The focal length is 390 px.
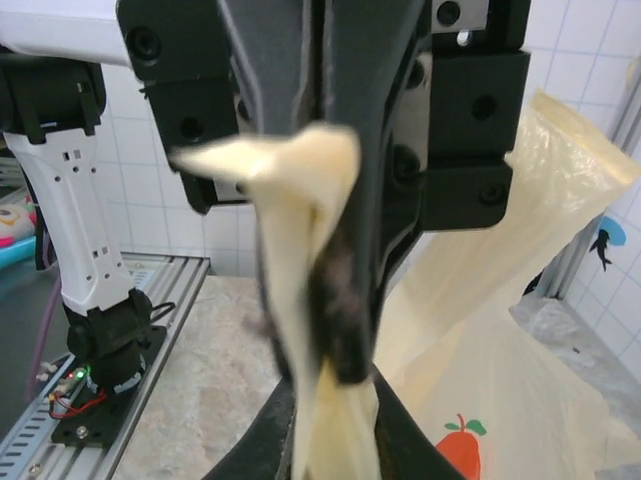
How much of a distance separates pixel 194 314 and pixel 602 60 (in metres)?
0.791

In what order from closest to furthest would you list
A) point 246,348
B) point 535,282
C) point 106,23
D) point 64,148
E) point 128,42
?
point 128,42
point 106,23
point 64,148
point 246,348
point 535,282

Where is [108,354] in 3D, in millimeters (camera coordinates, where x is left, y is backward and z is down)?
(259, -467, 137)

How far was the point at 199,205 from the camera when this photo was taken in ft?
0.417

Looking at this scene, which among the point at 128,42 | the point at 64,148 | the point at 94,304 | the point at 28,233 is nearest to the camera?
the point at 128,42

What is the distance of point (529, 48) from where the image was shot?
0.619 meters

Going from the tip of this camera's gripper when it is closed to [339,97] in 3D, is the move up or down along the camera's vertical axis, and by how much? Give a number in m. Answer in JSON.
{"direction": "up", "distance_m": 0.056}

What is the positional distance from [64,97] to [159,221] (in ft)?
1.443

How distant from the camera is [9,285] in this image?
692 millimetres

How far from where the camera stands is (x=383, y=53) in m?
0.062

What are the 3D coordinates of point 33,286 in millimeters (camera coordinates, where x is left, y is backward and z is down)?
(522, -695, 83)

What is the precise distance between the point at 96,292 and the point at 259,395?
0.808 feet

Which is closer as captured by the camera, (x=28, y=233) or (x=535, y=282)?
(x=28, y=233)

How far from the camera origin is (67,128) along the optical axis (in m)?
0.359

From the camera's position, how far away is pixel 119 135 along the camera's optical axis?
0.682 m

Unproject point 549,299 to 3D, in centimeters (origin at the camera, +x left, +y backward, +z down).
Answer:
(-45.7, -79.0, 12.0)

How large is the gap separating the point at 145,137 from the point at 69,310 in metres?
0.362

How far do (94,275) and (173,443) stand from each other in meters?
0.219

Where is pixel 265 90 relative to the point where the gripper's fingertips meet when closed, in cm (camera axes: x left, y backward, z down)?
(1.1, 3.6, -5.8)

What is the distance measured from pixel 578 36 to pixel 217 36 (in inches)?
28.58

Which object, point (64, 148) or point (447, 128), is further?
point (64, 148)

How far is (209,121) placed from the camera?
104 millimetres

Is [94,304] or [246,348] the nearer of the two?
[94,304]

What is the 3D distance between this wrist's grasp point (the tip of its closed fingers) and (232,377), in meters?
0.502

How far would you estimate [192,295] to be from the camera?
0.703m

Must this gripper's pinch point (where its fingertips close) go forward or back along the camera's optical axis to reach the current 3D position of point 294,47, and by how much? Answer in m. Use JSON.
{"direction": "back", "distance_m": 0.031}

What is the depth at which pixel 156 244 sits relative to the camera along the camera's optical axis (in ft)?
2.593
